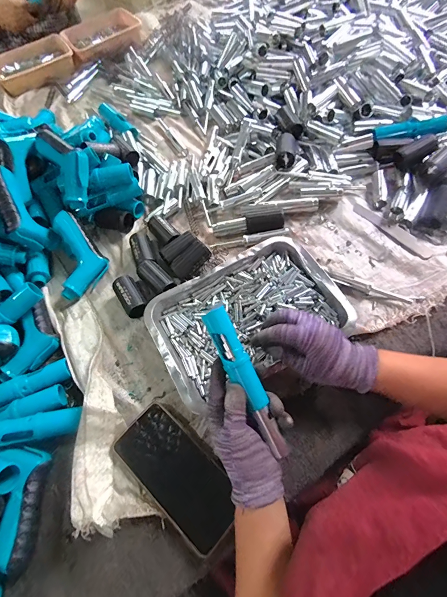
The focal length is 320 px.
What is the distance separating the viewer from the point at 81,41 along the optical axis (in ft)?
2.917

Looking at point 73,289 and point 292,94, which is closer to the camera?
point 73,289

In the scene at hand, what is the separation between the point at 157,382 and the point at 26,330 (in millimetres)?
208

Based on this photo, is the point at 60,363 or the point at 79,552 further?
the point at 60,363

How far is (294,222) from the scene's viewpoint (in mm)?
546

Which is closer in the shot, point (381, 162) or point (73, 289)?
point (73, 289)

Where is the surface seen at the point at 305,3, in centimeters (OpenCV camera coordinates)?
(17.1, -61.7, 67.0)

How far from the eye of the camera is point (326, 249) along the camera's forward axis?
0.513 m

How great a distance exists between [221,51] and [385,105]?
392mm

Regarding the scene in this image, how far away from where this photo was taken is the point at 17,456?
0.378m

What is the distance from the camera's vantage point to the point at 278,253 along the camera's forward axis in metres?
0.497

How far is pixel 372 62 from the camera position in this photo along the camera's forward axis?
60.7 centimetres

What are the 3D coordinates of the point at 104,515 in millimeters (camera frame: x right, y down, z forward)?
(-122, 222, 328)

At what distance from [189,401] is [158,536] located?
0.474 ft

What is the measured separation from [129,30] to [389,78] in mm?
696

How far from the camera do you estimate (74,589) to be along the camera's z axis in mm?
340

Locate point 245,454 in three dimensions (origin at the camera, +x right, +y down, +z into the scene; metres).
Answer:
(0.022, 0.155, 0.319)

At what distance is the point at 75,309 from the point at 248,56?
62.1 centimetres

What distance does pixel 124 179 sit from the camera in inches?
20.99

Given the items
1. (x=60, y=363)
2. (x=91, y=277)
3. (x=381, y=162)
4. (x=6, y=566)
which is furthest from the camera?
(x=381, y=162)

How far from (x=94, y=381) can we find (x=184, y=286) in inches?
6.82

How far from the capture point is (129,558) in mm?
346

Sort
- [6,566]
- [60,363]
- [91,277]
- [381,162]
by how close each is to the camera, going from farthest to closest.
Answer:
1. [381,162]
2. [91,277]
3. [60,363]
4. [6,566]
